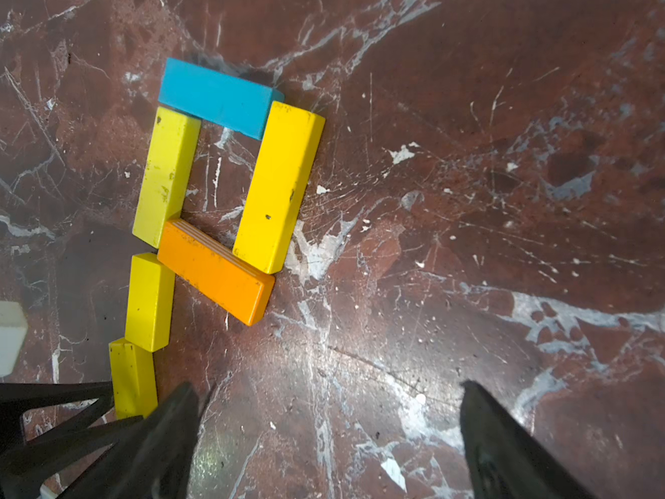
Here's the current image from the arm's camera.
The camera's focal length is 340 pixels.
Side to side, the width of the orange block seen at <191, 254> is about 3.2 cm.
